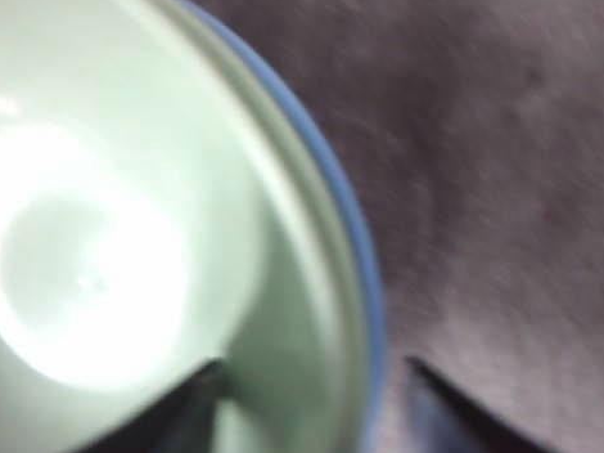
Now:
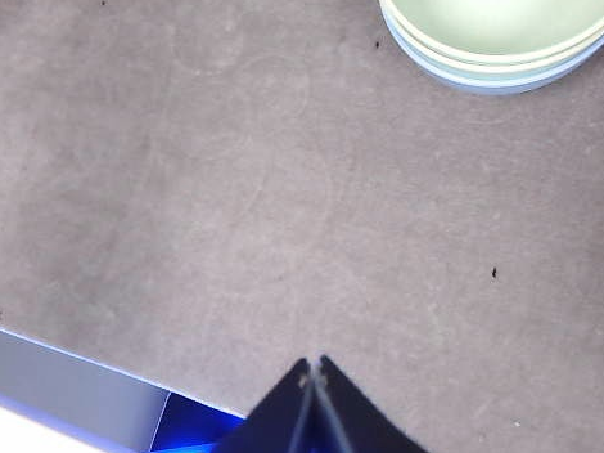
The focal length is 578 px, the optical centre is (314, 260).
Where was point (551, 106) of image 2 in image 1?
out of view
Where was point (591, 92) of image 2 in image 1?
out of view
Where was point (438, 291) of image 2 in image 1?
out of view
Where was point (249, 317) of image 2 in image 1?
out of view
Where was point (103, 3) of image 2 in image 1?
out of view
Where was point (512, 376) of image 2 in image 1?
out of view
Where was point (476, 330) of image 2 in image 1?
out of view
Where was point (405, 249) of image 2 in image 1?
out of view
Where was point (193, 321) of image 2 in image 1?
out of view
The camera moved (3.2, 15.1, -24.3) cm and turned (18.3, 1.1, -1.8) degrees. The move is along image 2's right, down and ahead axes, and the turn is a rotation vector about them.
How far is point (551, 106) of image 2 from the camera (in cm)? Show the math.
Match in image 1: out of view, so can't triangulate
Estimated depth ≈ 34.8 cm
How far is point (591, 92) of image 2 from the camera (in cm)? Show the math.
Match in image 1: out of view, so can't triangulate
Estimated depth ≈ 34.3 cm
